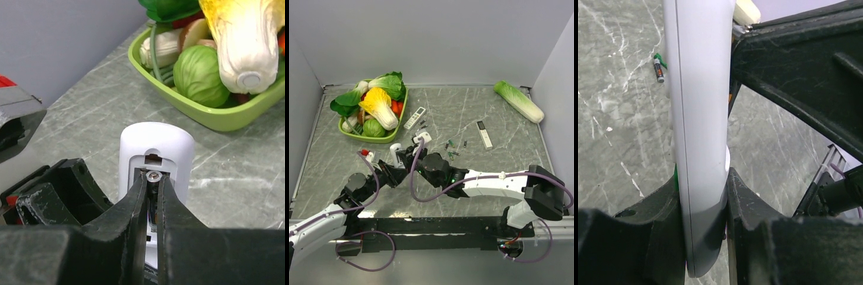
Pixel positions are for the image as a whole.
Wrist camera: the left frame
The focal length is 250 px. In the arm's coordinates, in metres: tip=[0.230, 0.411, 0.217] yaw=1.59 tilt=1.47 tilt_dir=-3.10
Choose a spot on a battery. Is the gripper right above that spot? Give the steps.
Battery: at (154, 179)
Going straight down, the gripper lands at: (206, 253)
Gap right in the image ≈ 0.005 m, ignoring height (the point only appears left of the landing spot because of the viewpoint)
Gap up in the image ≈ -0.004 m
Image right, in the arm's axes = (cos(yaw), sin(yaw)) = (cos(1.59), sin(1.59)) = (-0.019, 1.000)
Image up, in the arm's axes = (-sin(yaw), cos(yaw)) = (-1.000, -0.019)
Move = gap right × image right + gap up × image up = 0.005 × (-0.019, 1.000) + (-0.004) × (-1.000, -0.019) = (0.004, 0.005) m
New position = tip + move = (0.230, 0.411) + (0.004, 0.005) = (0.234, 0.416) m
Length of the move = √(0.004² + 0.005²) = 0.006 m
Lined up (within 0.02 m)? 0.006 < 0.02, so yes
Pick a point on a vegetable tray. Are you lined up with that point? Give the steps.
Vegetable tray: at (228, 118)
Going straight down, the gripper lands at: (206, 253)
Gap right in the image ≈ 0.054 m
Gap up in the image ≈ 0.158 m
Image right, in the arm's axes = (cos(yaw), sin(yaw)) = (cos(1.59), sin(1.59)) = (-0.019, 1.000)
Image up, in the arm's axes = (-sin(yaw), cos(yaw)) = (-1.000, -0.019)
Move = gap right × image right + gap up × image up = 0.054 × (-0.019, 1.000) + 0.158 × (-1.000, -0.019) = (-0.159, 0.051) m
New position = tip + move = (0.230, 0.411) + (-0.159, 0.051) = (0.071, 0.462) m
Length of the move = √((-0.159)² + 0.051²) = 0.167 m
Lined up (within 0.02 m)? 0.167 ≥ 0.02, so no
